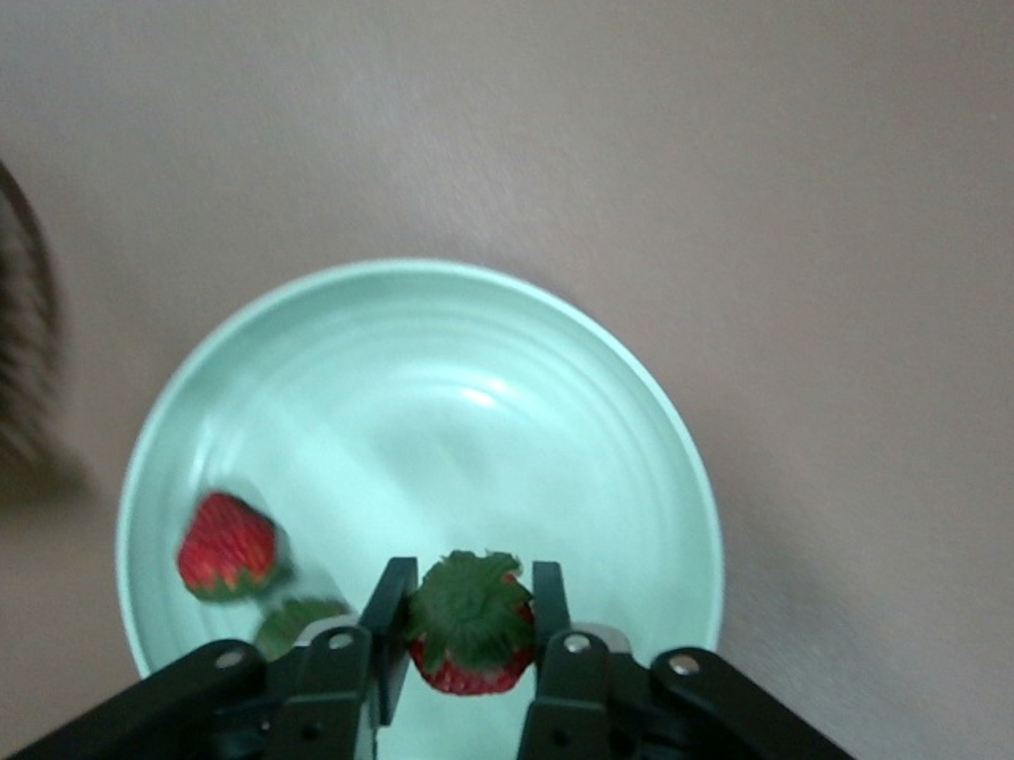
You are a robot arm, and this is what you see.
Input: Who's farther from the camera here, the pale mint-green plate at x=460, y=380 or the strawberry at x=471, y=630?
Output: pale mint-green plate
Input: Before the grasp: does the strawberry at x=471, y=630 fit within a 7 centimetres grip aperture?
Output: Yes
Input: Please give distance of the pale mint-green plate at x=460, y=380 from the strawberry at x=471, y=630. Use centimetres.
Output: 10.3
